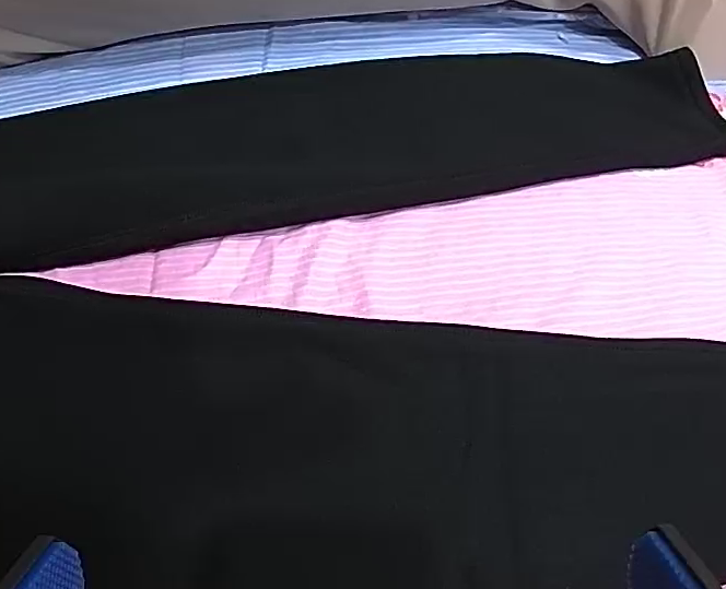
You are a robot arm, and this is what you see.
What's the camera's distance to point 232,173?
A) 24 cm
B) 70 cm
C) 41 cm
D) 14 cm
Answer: C)
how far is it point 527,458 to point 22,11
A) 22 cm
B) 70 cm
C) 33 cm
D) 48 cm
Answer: D)
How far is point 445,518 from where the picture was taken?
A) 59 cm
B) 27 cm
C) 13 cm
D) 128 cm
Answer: B)
